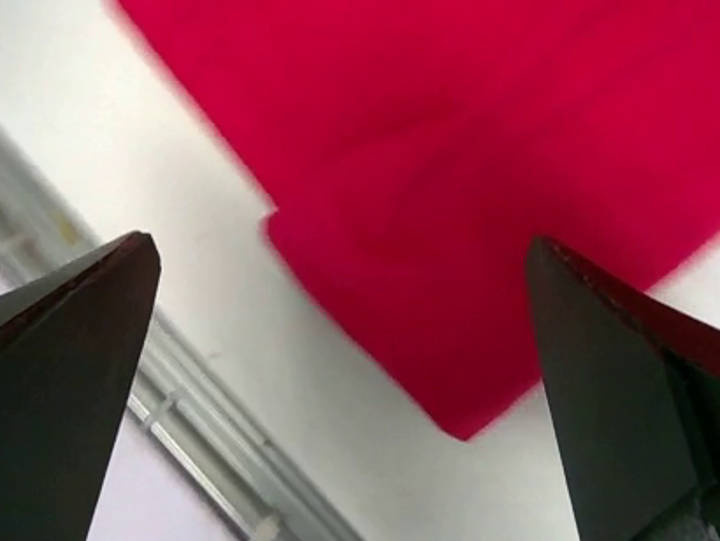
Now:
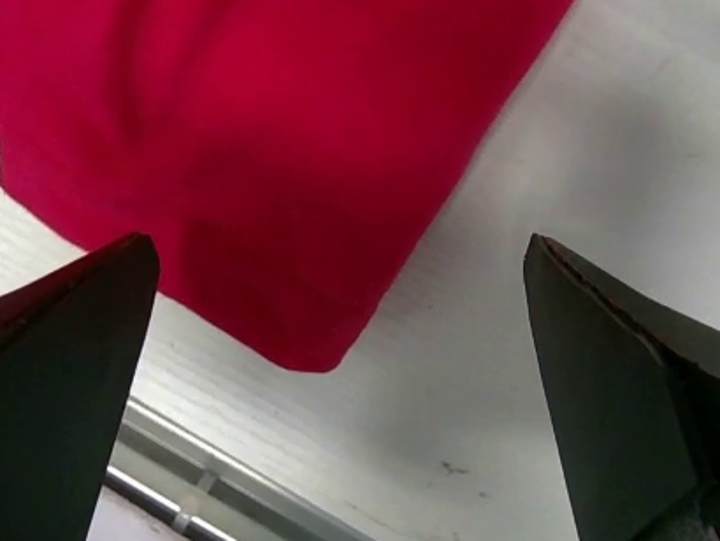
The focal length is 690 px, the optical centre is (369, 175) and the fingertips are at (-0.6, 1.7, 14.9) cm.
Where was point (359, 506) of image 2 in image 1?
out of view
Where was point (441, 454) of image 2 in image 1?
[510, 537]
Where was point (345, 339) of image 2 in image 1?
[487, 415]
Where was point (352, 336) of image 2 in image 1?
[493, 414]
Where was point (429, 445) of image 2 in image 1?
[502, 527]
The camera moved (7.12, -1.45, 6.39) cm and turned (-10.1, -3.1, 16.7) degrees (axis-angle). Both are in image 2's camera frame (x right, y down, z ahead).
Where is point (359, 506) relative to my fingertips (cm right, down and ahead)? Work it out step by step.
Match in image 1: out of view, so can't triangulate
Depth by eye ≈ 20.9 cm
Right of the camera = (x - centre x) · depth / focal length = (359 - 369) · 20.9 / 690 = -0.3 cm
Down from the camera = (y - centre y) · depth / focal length = (506 - 175) · 20.9 / 690 = 10.0 cm
Offset = (right, down, depth) - fingertips = (-0.3, 10.0, 20.9) - (-0.6, 1.7, 14.9) = (0.3, 8.3, 6.0) cm
Between the fingers? no
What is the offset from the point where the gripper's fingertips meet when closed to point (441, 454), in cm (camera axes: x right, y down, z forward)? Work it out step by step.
Match in image 1: (510, 537)
Lens distortion: small
With the camera's turn undone = (510, 537) rotated by (10.1, 3.1, -16.7) degrees = (615, 343)
Shift in x = 615 - 441 = 174 px
Pixels from centre = 615 - 369 = 246 px
Depth = (focal length · move right - pixels from centre · move ahead) / shift = (690 · 7.12 - 246 · 6.39) / 174 = (4912.8 - 1571.94) / 174 = 3340.86 / 174 = 19.2 cm
Right of the camera = (x - centre x) · depth / focal length = (441 - 369) · 19.2 / 690 = 2.0 cm
Down from the camera = (y - centre y) · depth / focal length = (454 - 175) · 19.2 / 690 = 7.8 cm
Offset = (right, down, depth) - fingertips = (2.0, 7.8, 19.2) - (-0.6, 1.7, 14.9) = (2.6, 6.1, 4.3) cm
Between the fingers? no
